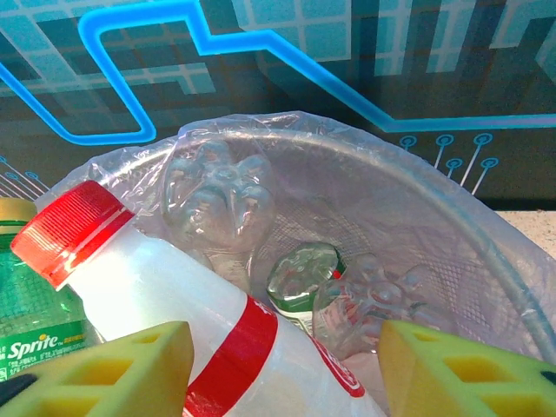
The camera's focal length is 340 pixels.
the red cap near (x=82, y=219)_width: 2 cm
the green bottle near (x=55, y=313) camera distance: 15 cm
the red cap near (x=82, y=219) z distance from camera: 9 cm
